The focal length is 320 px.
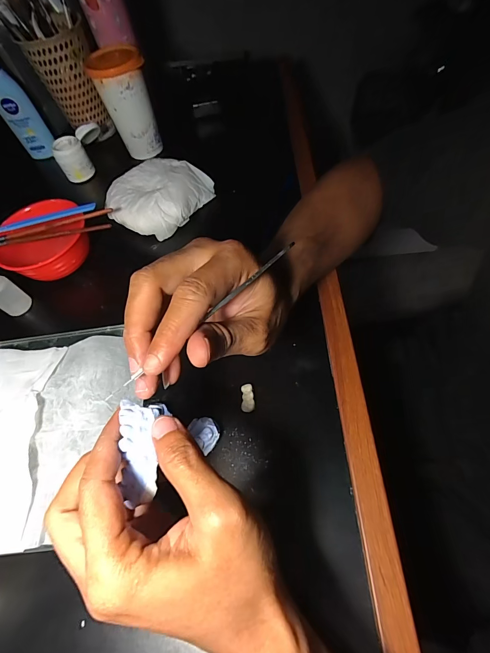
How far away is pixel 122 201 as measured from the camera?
0.412 m

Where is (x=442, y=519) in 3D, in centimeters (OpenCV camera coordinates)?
(25.7, 25.2, 41.3)

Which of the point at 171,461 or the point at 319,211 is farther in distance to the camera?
the point at 319,211

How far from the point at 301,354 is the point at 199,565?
0.675ft

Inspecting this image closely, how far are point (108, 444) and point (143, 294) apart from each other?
0.273ft

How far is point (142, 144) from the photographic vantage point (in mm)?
493

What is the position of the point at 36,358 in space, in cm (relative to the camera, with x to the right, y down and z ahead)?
(-21.7, 3.4, 33.1)

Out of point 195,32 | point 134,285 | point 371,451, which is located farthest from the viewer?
point 195,32

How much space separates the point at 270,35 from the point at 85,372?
941 millimetres

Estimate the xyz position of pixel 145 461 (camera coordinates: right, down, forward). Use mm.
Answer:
(-57, 78, 182)

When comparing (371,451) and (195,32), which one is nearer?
(371,451)

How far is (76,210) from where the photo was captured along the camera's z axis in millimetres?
380

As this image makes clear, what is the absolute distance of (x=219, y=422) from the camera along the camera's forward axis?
11.41 inches

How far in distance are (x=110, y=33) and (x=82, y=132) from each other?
0.512 feet

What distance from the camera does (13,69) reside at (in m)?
0.487

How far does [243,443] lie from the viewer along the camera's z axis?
11.04 inches

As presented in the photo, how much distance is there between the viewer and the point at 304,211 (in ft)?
1.013

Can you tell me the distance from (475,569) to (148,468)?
0.469 meters

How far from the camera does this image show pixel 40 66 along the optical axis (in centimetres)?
45.2

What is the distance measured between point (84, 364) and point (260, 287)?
0.210 metres

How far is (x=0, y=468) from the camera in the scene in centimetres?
27.1

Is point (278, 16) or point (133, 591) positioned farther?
point (278, 16)

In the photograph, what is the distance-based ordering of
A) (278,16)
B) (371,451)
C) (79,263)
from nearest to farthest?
(371,451)
(79,263)
(278,16)
